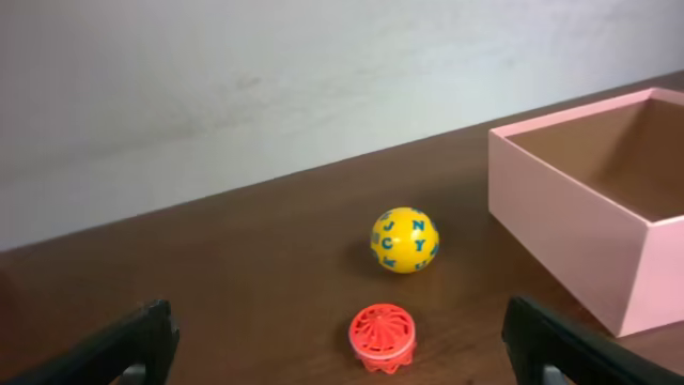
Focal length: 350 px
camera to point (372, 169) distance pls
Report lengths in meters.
0.585 m

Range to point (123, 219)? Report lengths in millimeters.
618 mm

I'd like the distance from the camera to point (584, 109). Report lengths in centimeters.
36.7 cm

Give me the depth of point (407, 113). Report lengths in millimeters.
625 mm

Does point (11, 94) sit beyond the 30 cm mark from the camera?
Yes

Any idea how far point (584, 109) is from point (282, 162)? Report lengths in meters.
0.451 m

